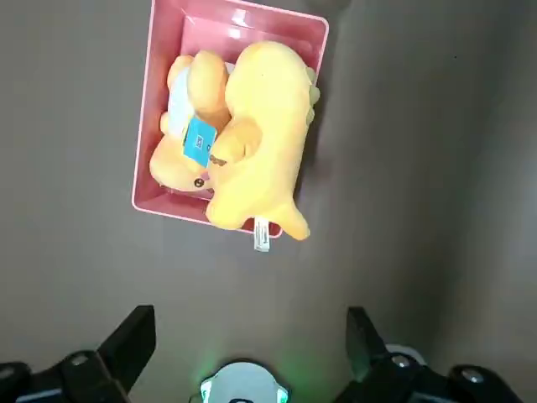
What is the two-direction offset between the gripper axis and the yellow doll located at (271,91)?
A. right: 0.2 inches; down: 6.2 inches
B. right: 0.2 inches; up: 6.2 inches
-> B.
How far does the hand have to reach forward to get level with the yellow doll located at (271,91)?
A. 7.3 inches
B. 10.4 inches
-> B.
